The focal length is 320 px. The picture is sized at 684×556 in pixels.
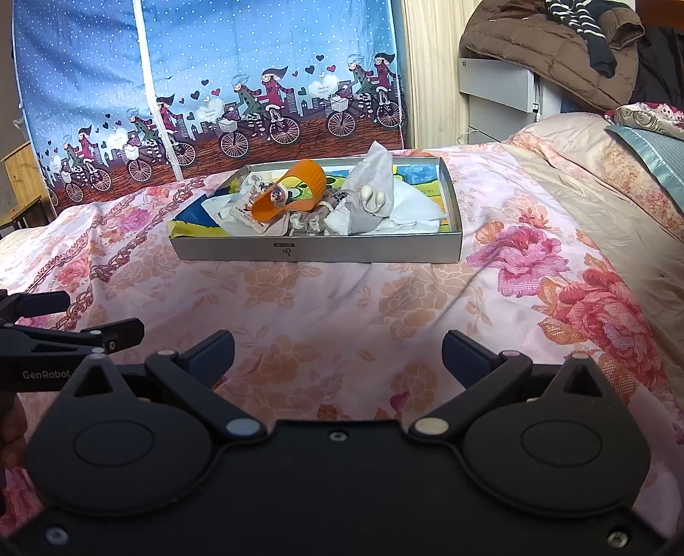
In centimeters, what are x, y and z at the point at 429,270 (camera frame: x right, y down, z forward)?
(8.3, 0.2, 29.3)

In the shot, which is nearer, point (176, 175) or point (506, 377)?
point (506, 377)

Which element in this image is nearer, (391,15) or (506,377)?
(506,377)

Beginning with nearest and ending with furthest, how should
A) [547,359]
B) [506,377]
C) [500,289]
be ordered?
[506,377]
[547,359]
[500,289]

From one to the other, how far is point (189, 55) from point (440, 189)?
859 mm

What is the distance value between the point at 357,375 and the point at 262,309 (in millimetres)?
117

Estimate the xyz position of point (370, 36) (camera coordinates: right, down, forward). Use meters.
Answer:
(0.096, -0.765, 0.847)

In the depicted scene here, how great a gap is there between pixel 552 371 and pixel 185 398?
0.335ft

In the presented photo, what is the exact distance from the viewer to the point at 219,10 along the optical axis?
67.5 cm

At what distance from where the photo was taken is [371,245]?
29.9cm

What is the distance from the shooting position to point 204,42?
2.350ft

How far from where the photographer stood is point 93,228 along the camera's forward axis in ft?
1.764

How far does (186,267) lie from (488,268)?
344 mm

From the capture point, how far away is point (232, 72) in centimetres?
79.7

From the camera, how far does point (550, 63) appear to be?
1.565ft

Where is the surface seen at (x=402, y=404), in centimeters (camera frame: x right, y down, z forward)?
(4.0, 9.0, 19.3)

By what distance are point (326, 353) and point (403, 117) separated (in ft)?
3.338

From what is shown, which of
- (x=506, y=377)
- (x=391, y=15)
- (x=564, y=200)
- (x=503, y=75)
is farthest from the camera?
(x=391, y=15)

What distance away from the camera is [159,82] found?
739 mm

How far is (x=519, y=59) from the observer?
531mm

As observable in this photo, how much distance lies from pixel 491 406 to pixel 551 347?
18.7 centimetres

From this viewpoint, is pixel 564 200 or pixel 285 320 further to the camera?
pixel 564 200

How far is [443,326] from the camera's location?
244 millimetres
